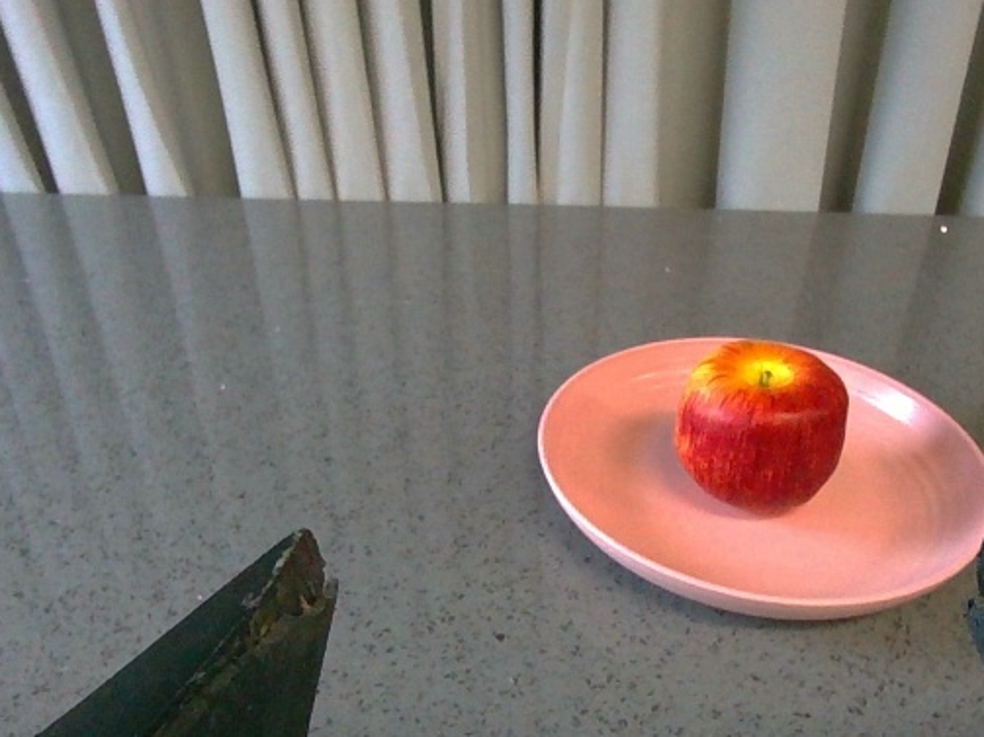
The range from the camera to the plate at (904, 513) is 33.3 centimeters.
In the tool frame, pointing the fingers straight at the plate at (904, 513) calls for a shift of 13.6 centimeters to the right and 14.8 centimeters down.
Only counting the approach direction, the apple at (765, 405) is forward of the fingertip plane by 18.0 centimeters.
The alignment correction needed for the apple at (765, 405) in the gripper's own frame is 6.9 centimeters to the right and 9.2 centimeters down.
